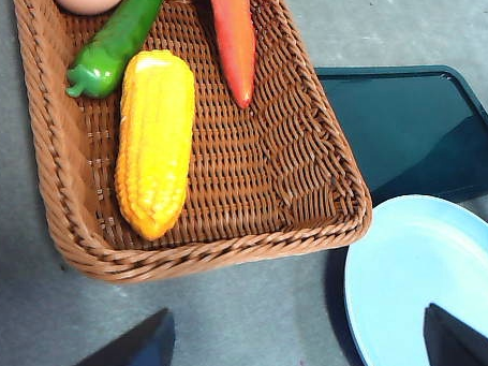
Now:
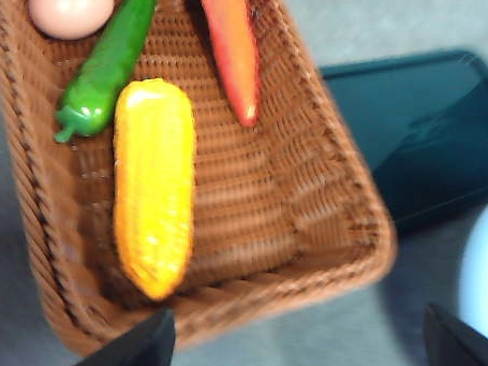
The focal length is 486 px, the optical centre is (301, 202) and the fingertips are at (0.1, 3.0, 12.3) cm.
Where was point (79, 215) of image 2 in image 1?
[84, 165]
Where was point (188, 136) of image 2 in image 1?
[190, 101]
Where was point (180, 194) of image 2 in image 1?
[180, 149]
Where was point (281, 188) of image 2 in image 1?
[272, 164]
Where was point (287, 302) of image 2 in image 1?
[275, 252]
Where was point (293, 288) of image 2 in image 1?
[282, 240]
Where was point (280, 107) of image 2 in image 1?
[276, 92]
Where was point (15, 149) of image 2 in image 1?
[34, 90]
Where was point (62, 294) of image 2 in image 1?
[68, 215]
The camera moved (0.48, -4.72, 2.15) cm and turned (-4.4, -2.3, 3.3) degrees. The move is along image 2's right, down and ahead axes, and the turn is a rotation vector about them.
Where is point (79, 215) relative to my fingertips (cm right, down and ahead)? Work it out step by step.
Match in image 1: (84, 165)
Lens distortion: small
Without the rotation = (84, 165) rotated by (4.4, 2.3, -3.3) degrees = (103, 140)
Disparity in y = 140 - 215 = -75 px
Pixels from centre = 140 - 202 = -62 px
Depth = (focal length × move down - pixels from centre × move ahead) / disparity = (486 × (-4.72) - (-62) × 2.15) / (-75) = (-2293.92 - (-133.3)) / (-75) = -2160.62 / (-75) = 28.8 cm
Right of the camera ≈ -13.0 cm
Down from the camera ≈ 0.7 cm
From the fingertips = (right, down, depth) - fingertips = (-13.0, 0.7, 28.8) - (0.1, 3.0, 12.3) = (-13.1, -2.3, 16.5) cm
Between the fingers? no
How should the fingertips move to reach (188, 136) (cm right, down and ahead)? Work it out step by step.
Match in image 1: (190, 101)
Lens distortion: small
Without the rotation = (190, 101) rotated by (4.4, 2.3, -3.3) degrees = (202, 69)
Disparity in y = 69 - 136 = -67 px
Pixels from centre = 69 - 202 = -133 px
Depth = (focal length × move down - pixels from centre × move ahead) / disparity = (486 × (-4.72) - (-133) × 2.15) / (-67) = (-2293.92 - (-285.95)) / (-67) = -2007.97 / (-67) = 30.0 cm
Right of the camera = (x - centre x) × depth / focal length = (188 - 301) × 30.0 / 486 = -7.0 cm
Down from the camera = (y - centre y) × depth / focal length = (136 - 202) × 30.0 / 486 = -4.1 cm
From the fingertips = (right, down, depth) - fingertips = (-7.0, -4.1, 30.0) - (0.1, 3.0, 12.3) = (-7.1, -7.1, 17.7) cm
Between the fingers? no
